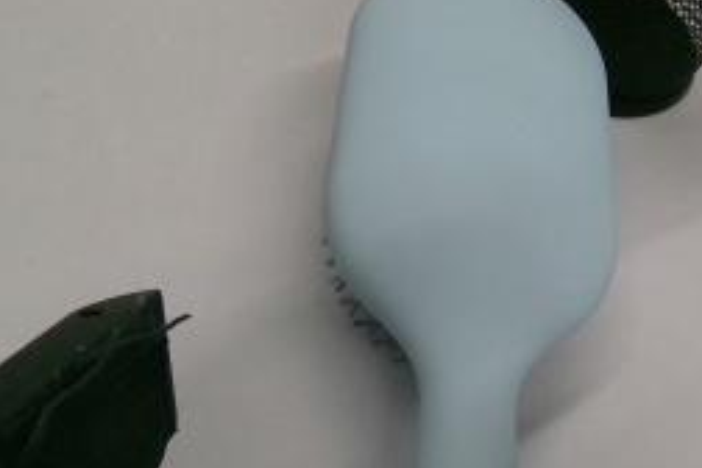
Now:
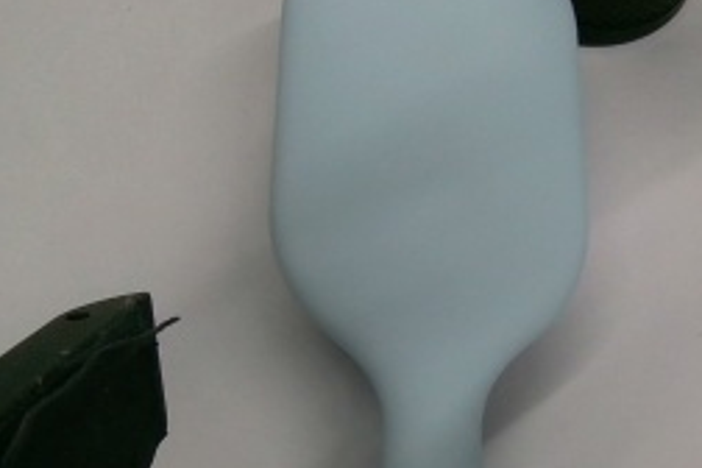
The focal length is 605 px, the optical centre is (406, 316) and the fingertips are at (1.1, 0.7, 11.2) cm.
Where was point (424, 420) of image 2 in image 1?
[463, 396]
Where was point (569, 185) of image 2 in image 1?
[606, 196]
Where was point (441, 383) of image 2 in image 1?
[484, 362]
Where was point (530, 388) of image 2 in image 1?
[557, 402]
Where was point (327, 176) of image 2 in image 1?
[383, 162]
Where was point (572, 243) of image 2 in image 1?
[608, 248]
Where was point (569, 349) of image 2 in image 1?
[593, 373]
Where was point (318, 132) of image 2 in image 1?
[378, 117]
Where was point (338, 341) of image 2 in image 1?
[381, 319]
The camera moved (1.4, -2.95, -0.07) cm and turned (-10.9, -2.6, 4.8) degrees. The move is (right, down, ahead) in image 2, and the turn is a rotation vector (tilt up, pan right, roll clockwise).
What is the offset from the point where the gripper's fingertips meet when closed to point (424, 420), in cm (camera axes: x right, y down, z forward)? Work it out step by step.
In image 1: (463, 396)
Lens distortion: small
With the camera's turn undone = (463, 396) rotated by (10.9, 2.6, -4.8) degrees = (492, 274)
Disparity in y = 274 - 420 = -146 px
Pixels from centre = 274 - 316 = -42 px
Depth = (focal length * move down - pixels from centre * move ahead) / disparity = (605 * (-2.95) - (-42) * (-0.07)) / (-146) = (-1784.75 - 2.94) / (-146) = -1787.69 / (-146) = 12.2 cm
Right of the camera = (x - centre x) * depth / focal length = (424 - 406) * 12.2 / 605 = 0.4 cm
Down from the camera = (y - centre y) * depth / focal length = (420 - 316) * 12.2 / 605 = 2.1 cm
Offset = (right, down, depth) - fingertips = (0.4, 2.1, 12.2) - (1.1, 0.7, 11.2) = (-0.7, 1.4, 1.0) cm
Is that point where the fingertips would close? maybe
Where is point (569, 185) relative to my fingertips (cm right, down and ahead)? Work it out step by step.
In image 1: (606, 196)
Lens distortion: small
With the camera's turn undone = (606, 196) rotated by (10.9, 2.6, -4.8) degrees = (634, 48)
Disparity in y = 48 - 185 = -137 px
Pixels from centre = 48 - 316 = -268 px
Depth = (focal length * move down - pixels from centre * move ahead) / disparity = (605 * (-2.95) - (-268) * (-0.07)) / (-137) = (-1784.75 - 18.76) / (-137) = -1803.51 / (-137) = 13.2 cm
Right of the camera = (x - centre x) * depth / focal length = (569 - 406) * 13.2 / 605 = 3.6 cm
Down from the camera = (y - centre y) * depth / focal length = (185 - 316) * 13.2 / 605 = -2.9 cm
Offset = (right, down, depth) - fingertips = (3.6, -2.9, 13.2) - (1.1, 0.7, 11.2) = (2.5, -3.6, 2.0) cm
Is that point where the fingertips would close? no
